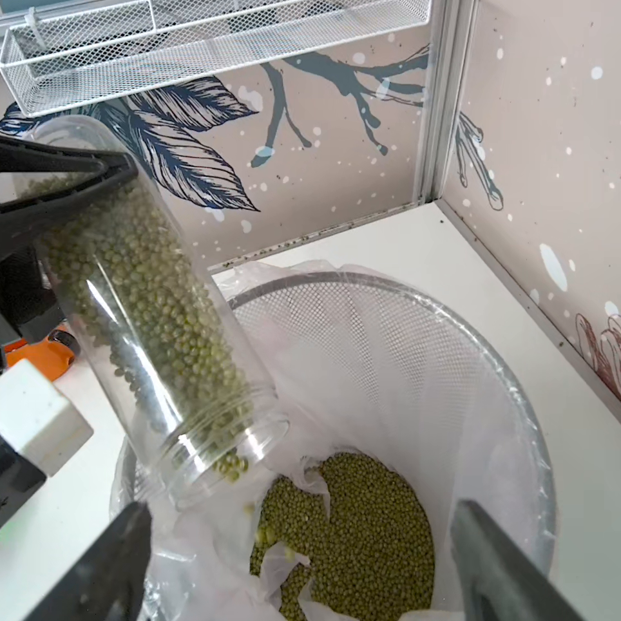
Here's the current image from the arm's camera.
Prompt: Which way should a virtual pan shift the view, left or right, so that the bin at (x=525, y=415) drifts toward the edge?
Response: left

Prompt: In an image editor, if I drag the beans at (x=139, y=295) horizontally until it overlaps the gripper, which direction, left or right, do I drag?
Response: right

